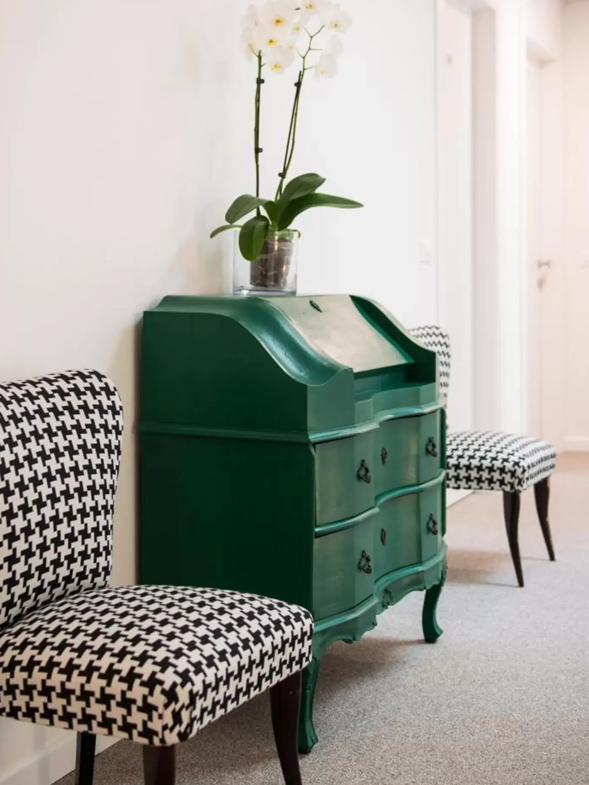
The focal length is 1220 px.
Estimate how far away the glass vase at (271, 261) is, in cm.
300.2
